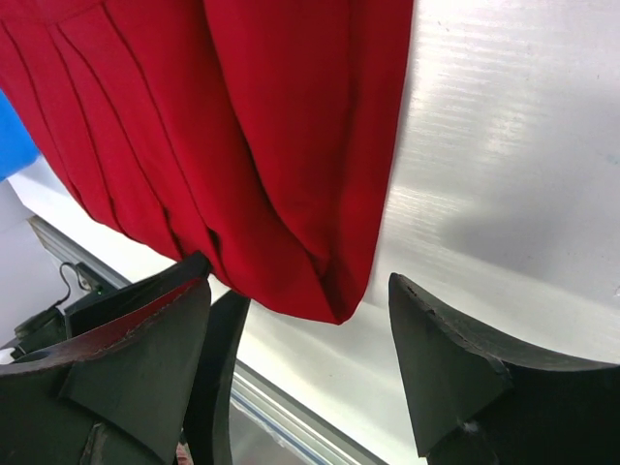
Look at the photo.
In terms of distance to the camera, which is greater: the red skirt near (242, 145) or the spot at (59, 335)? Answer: Looks like the spot at (59, 335).
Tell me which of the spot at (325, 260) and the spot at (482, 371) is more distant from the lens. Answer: The spot at (325, 260) is deeper.
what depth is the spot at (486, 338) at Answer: Maybe 8.5 centimeters.
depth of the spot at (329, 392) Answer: 28.8 centimeters or so.
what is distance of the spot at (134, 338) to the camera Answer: 8.8 centimeters from the camera.
